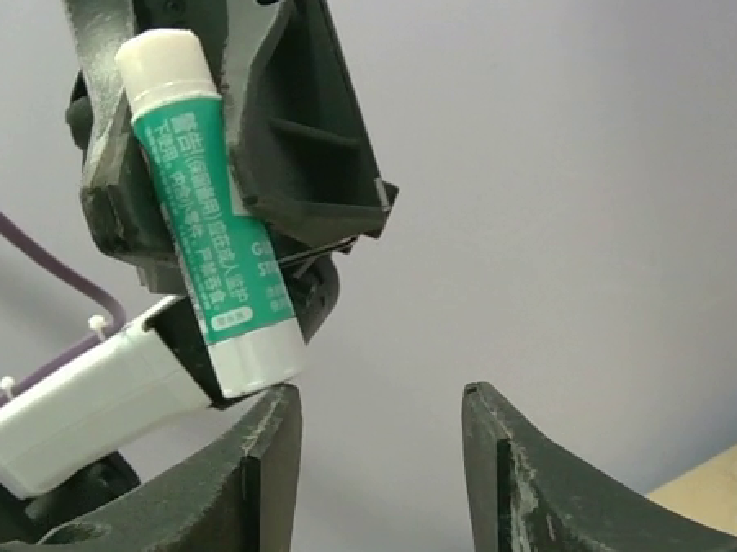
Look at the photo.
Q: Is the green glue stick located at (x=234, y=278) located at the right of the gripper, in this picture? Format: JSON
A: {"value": false}
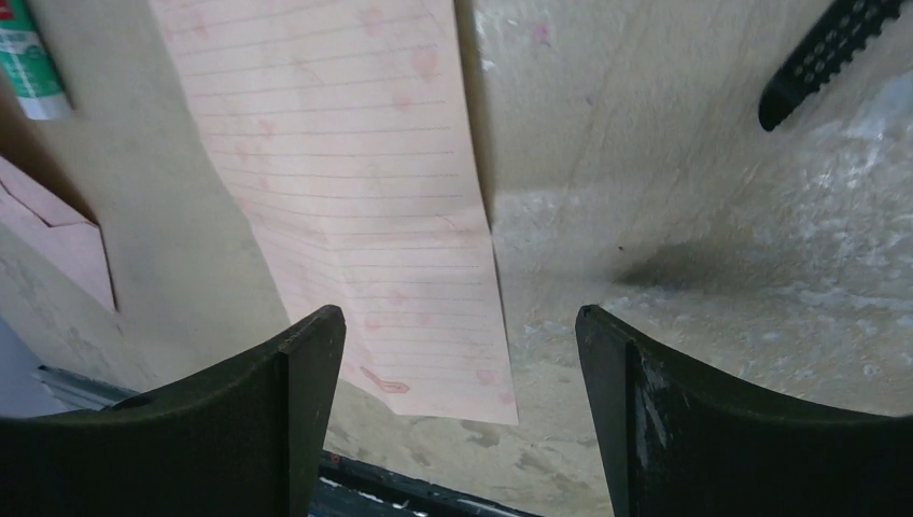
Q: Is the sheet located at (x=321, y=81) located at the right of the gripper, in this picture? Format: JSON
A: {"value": false}
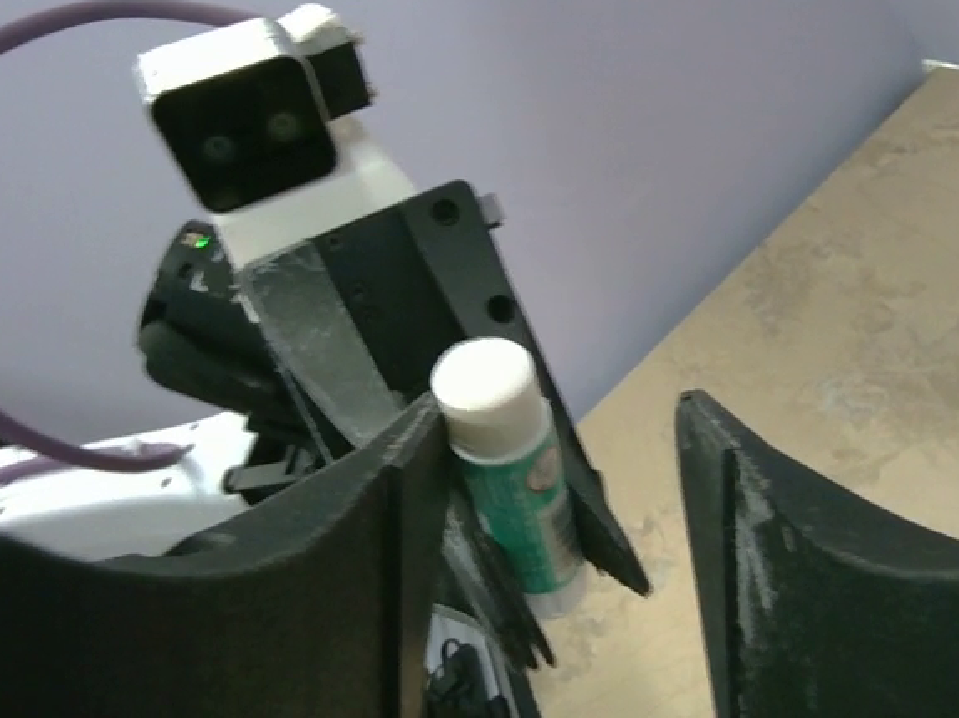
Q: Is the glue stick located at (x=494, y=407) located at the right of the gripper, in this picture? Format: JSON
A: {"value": false}
